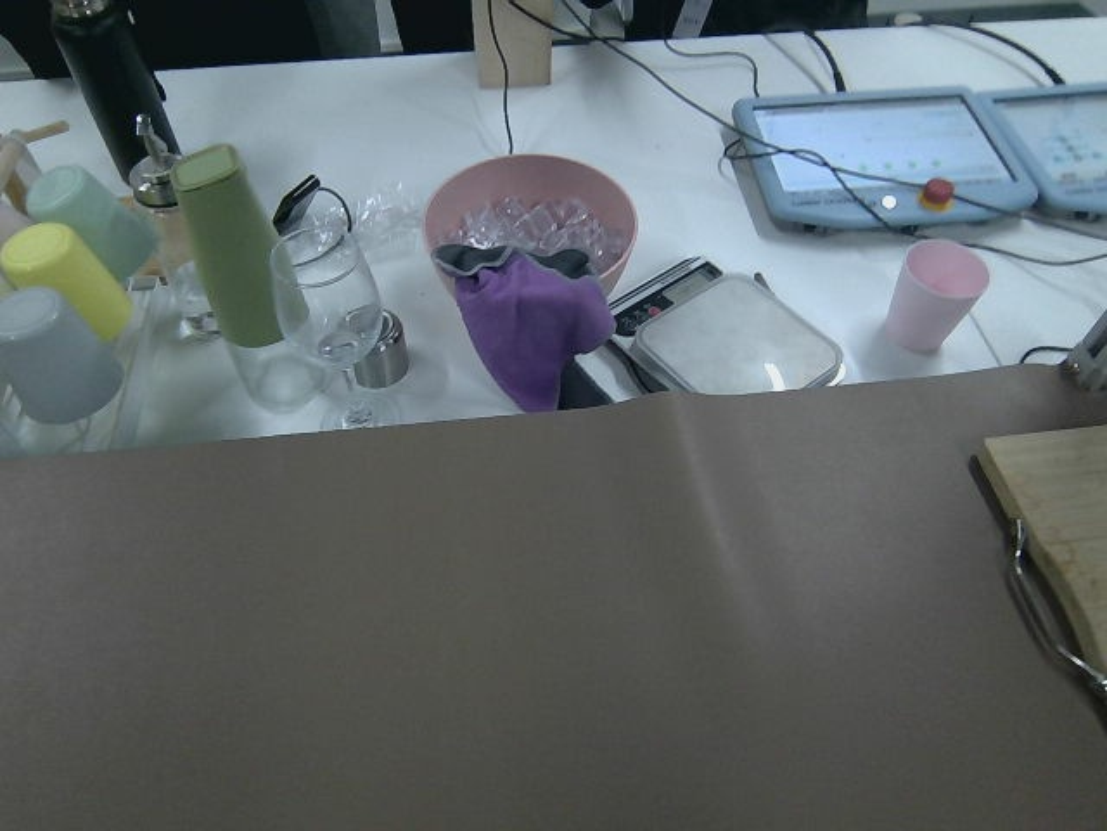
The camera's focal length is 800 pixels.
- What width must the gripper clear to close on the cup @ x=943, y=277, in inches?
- 2.6 inches.
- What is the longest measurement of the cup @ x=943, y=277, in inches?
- 4.1 inches.
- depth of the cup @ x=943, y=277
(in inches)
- 29.5 inches.
